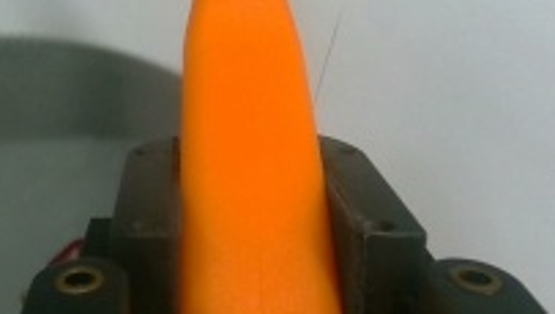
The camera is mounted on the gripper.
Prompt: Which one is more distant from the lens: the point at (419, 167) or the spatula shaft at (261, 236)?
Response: The point at (419, 167).

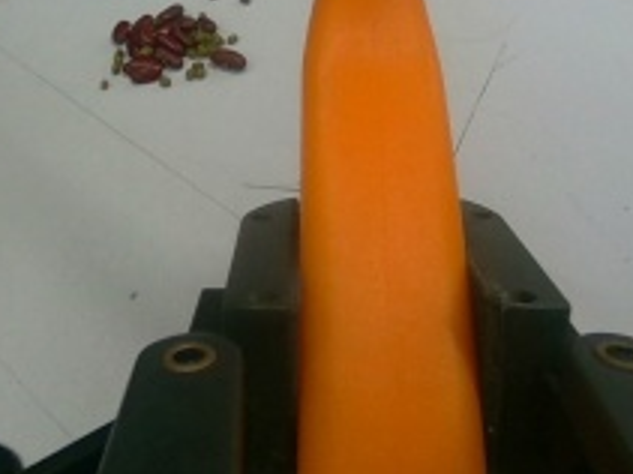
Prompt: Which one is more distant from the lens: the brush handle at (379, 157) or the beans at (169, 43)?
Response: The beans.

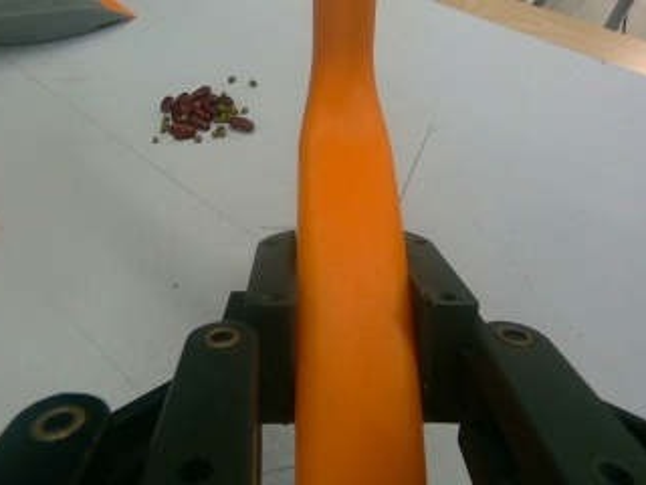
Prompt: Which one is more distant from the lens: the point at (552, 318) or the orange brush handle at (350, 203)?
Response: The point at (552, 318).

